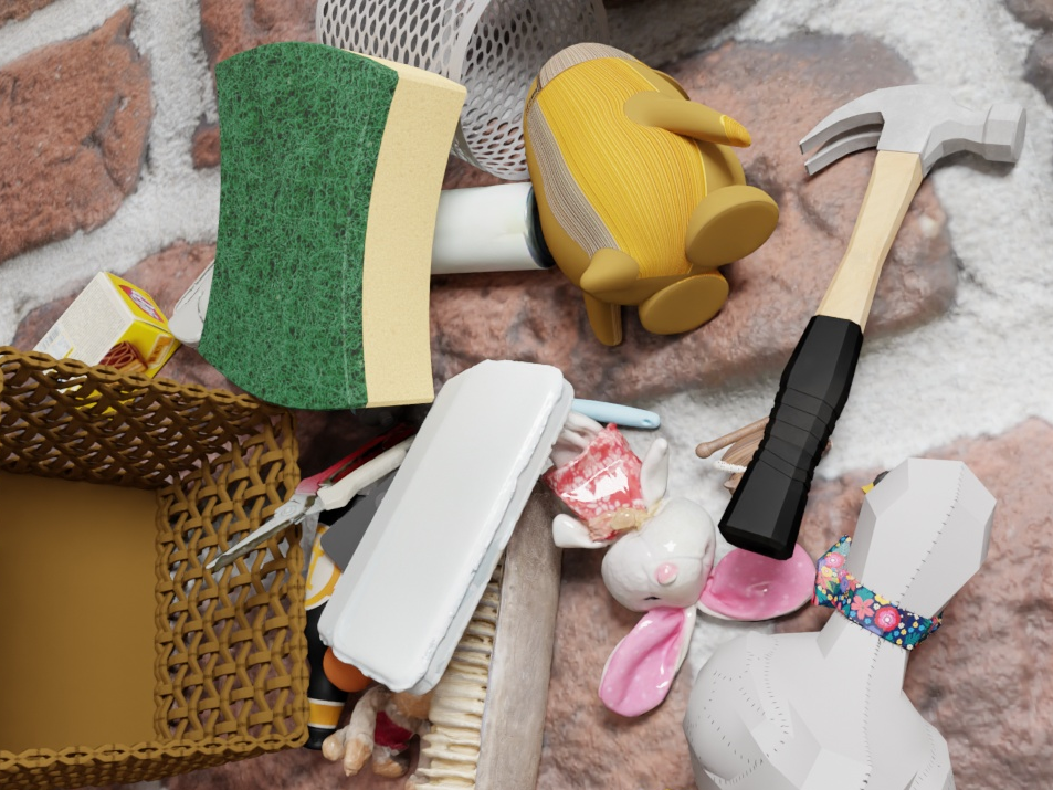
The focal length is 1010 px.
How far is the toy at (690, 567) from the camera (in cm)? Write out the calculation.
Edge pixels: (576, 411), (719, 618)
True size ≈ 16.0 cm
Size in pixels = sqrt((719 - 576)^2 + (618 - 411)^2) = 252 px
Distance from the camera = focal length * true size / size in pixels = 1010 * 16.0 / 252 = 64.1 cm
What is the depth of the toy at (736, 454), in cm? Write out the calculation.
Edge pixels: (716, 465), (768, 418)
True size ≈ 4.5 cm
Size in pixels = sqrt((768 - 716)^2 + (465 - 418)^2) = 70 px
Distance from the camera = focal length * true size / size in pixels = 1010 * 4.5 / 70 = 64.9 cm
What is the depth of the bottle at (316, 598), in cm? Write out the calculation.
Edge pixels: (337, 509), (319, 749)
True size ≈ 17.7 cm
Size in pixels = sqrt((337 - 319)^2 + (749 - 509)^2) = 241 px
Distance from the camera = focal length * true size / size in pixels = 1010 * 17.7 / 241 = 74.2 cm
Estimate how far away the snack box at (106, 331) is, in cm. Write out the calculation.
Edge pixels: (123, 278), (57, 358)
True size ≈ 9.6 cm
Size in pixels = sqrt((123 - 57)^2 + (358 - 278)^2) = 104 px
Distance from the camera = focal length * true size / size in pixels = 1010 * 9.6 / 104 = 93.2 cm
